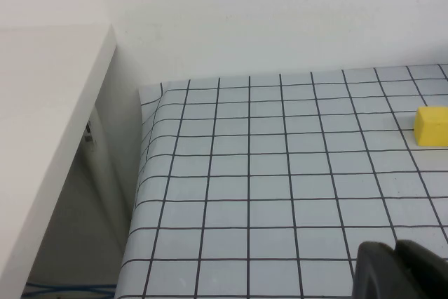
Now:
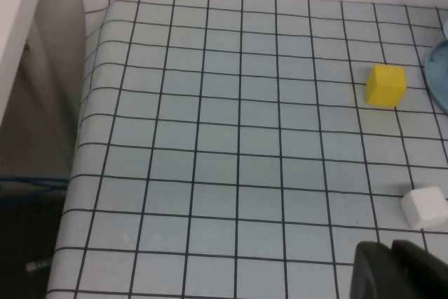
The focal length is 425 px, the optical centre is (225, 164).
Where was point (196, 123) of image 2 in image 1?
[247, 176]
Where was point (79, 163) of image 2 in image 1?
[136, 220]
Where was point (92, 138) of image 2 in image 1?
[148, 197]
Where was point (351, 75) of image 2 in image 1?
[397, 123]
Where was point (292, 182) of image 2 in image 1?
[352, 220]
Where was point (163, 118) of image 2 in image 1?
[214, 174]
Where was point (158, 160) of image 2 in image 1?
[212, 210]
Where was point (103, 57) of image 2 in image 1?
[157, 132]
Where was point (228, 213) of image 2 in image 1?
[288, 254]
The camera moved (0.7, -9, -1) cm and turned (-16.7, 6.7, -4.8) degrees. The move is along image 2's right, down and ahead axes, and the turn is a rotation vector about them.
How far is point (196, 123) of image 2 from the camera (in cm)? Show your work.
Match in image 1: (247, 176)
Lens distortion: small
Corrected for the turn = (247, 176) rotated by (16.7, -6.7, 4.8) degrees = (201, 49)
Parallax in y = 49 - 123 = -74 px
Pixels from centre = 49 - 164 = -115 px
Depth = (focal length * move down - pixels from centre * move ahead) / parallax = (425 * (-9) - (-115) * (-1)) / (-74) = (-3825 - 115) / (-74) = -3940 / (-74) = 53.2 cm
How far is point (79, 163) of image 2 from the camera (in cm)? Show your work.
Match in image 1: (136, 220)
Lens distortion: small
Corrected for the turn = (136, 220) rotated by (16.7, -6.7, 4.8) degrees = (82, 85)
Parallax in y = 85 - 163 = -78 px
Pixels from centre = 85 - 164 = -79 px
Depth = (focal length * move down - pixels from centre * move ahead) / parallax = (425 * (-9) - (-79) * (-1)) / (-78) = (-3825 - 79) / (-78) = -3904 / (-78) = 50.1 cm
